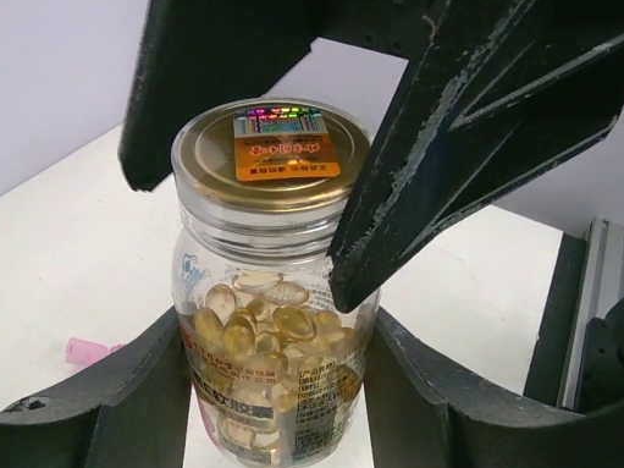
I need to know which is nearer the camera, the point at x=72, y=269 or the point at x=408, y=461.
the point at x=408, y=461
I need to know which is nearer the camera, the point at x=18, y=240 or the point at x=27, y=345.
the point at x=27, y=345
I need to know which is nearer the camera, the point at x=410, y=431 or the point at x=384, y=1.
the point at x=410, y=431
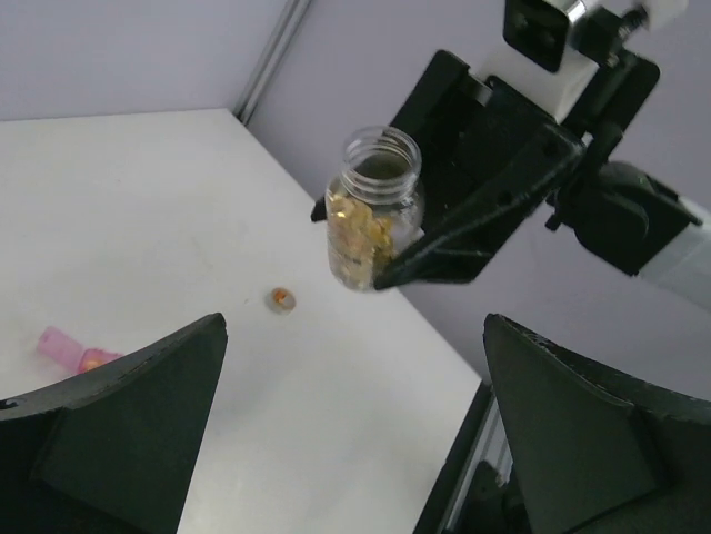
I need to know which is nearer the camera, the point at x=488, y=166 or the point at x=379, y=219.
the point at x=379, y=219
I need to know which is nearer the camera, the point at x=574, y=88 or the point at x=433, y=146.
the point at x=574, y=88
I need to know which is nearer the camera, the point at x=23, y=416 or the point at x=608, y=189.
the point at x=23, y=416
